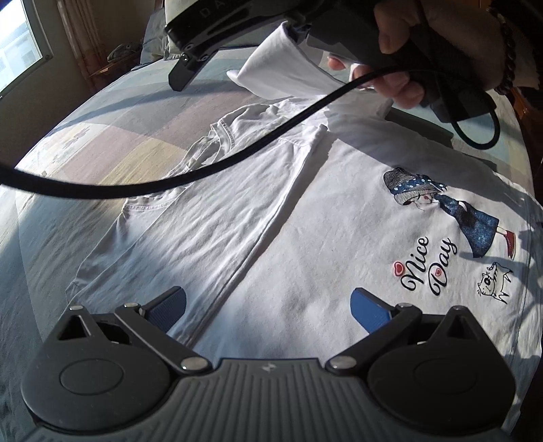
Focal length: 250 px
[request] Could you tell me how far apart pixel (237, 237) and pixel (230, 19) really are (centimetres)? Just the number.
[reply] 19.5
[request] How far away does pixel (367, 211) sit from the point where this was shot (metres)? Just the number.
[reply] 0.246
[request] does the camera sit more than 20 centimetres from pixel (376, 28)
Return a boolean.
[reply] False
